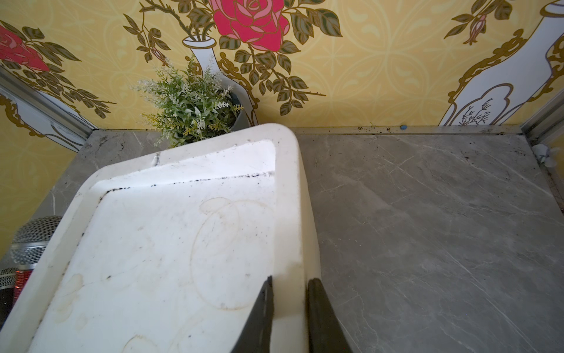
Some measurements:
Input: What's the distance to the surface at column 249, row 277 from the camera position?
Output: approximately 12.4cm
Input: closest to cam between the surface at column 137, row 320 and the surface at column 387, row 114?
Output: the surface at column 137, row 320
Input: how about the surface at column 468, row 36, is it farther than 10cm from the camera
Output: yes
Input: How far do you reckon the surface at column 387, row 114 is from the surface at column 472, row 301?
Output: approximately 33.4cm
